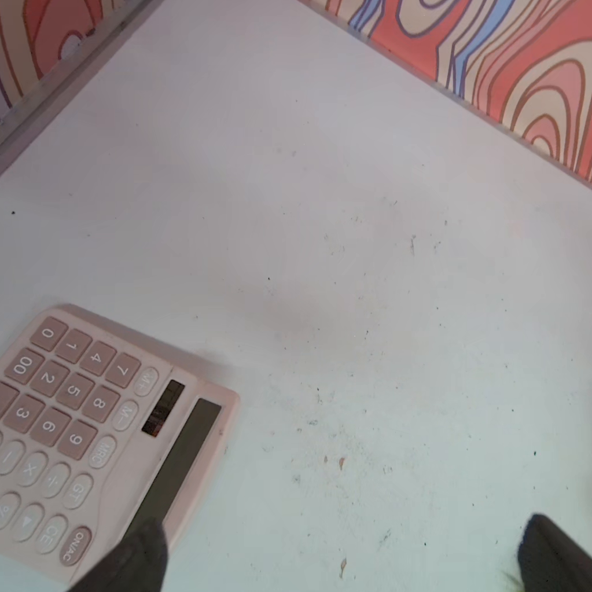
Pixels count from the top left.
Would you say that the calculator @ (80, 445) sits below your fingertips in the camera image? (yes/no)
no

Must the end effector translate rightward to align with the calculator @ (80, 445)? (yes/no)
no

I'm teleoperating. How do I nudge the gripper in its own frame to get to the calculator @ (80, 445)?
15.0 cm left, 7.6 cm down and 11.3 cm forward

